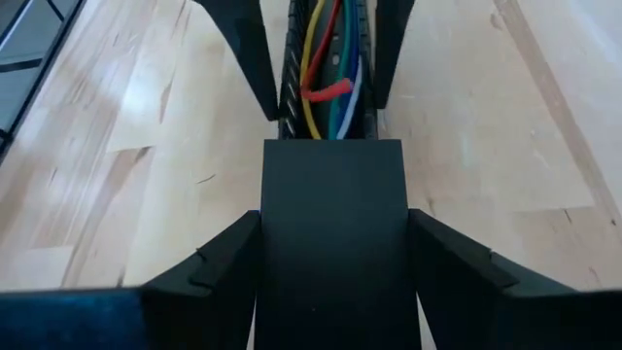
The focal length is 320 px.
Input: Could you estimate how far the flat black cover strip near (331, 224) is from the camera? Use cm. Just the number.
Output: 9.7
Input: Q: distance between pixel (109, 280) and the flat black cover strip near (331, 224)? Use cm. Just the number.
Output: 15.9
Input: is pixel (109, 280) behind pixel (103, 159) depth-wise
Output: no
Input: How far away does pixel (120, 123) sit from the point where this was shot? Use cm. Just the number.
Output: 24.8
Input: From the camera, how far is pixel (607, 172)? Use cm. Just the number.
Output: 16.3
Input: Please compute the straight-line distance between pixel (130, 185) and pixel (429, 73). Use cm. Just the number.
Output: 22.0
